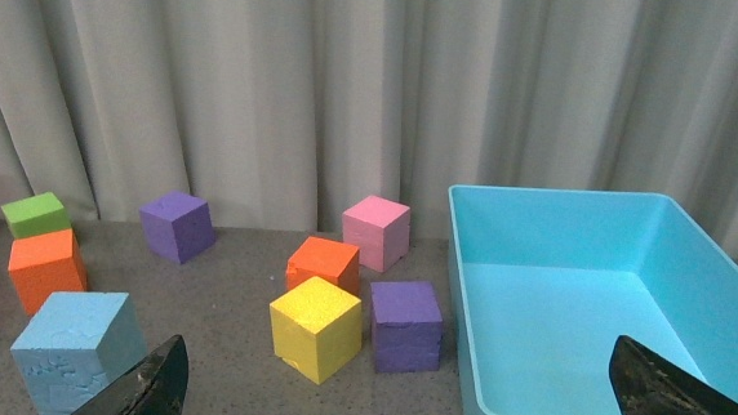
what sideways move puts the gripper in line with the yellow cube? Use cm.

left 3.5 cm

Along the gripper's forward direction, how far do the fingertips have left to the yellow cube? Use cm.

~26.9 cm

